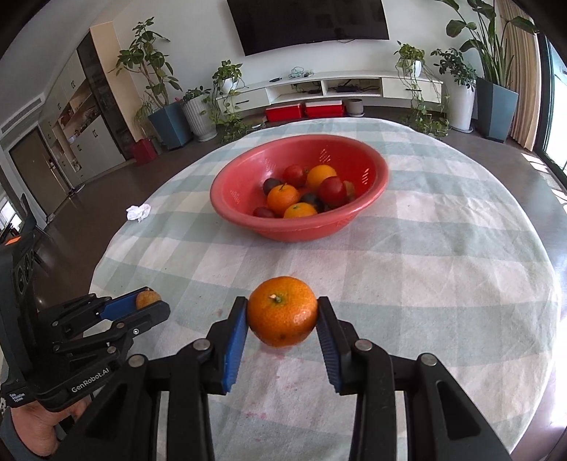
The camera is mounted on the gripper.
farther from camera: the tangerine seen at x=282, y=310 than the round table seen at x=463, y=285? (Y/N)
N
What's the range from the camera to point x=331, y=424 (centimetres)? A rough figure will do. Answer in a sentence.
The depth at point x=331, y=424 is 11 centimeters.
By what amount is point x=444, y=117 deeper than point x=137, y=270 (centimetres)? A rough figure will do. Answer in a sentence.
Measured from the camera, point x=444, y=117 sits behind point x=137, y=270 by 114 centimeters.
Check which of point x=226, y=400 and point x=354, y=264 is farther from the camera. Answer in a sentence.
Comparing how far point x=226, y=400 and point x=354, y=264 are from the camera, the farther is point x=354, y=264.
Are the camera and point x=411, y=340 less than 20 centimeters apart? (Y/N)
Y
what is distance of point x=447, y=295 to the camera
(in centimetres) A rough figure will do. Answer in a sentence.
The distance between the camera and point x=447, y=295 comes out to 15 centimeters.
